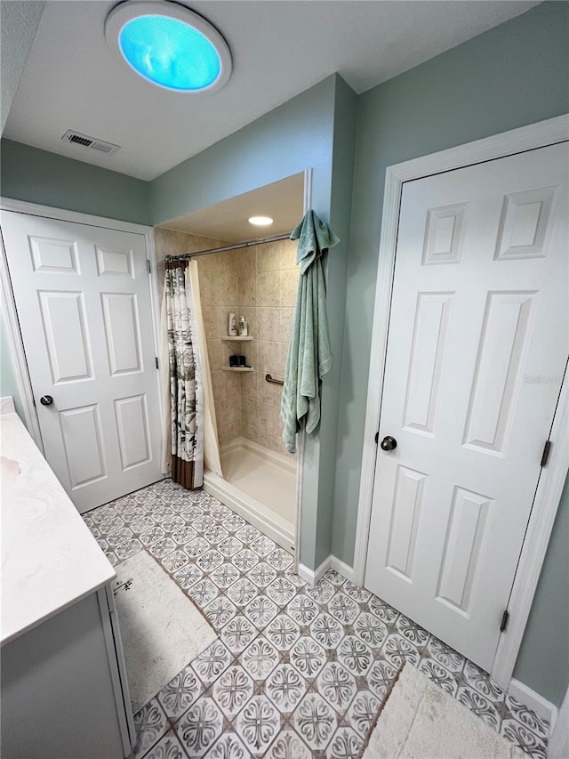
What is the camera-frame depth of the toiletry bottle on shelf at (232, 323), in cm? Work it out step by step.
Edges: (232, 312), (232, 337)
True size parallel to the image plane ≈ 24.4 cm
Apparent size = 337 - 312 = 25 px
Focal length ≈ 300 px
Distance from the camera = focal length × true size / apparent size = 300 × 24.4 / 25 = 292.8 cm
